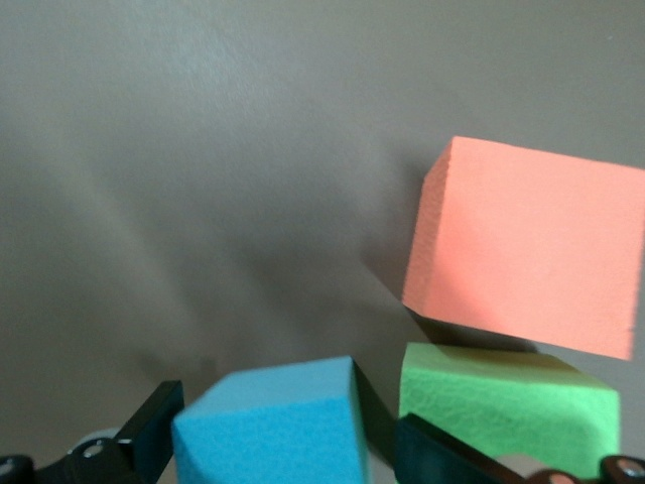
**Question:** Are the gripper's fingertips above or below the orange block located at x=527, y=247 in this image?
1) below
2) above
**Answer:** 1) below

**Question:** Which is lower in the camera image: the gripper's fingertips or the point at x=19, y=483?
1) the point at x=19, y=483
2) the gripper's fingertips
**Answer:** 1) the point at x=19, y=483

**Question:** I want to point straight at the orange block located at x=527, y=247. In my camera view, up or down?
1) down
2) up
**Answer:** 2) up

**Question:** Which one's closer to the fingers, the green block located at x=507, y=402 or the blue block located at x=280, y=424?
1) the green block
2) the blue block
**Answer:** 2) the blue block

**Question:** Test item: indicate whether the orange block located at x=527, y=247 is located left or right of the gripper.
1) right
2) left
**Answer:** 1) right

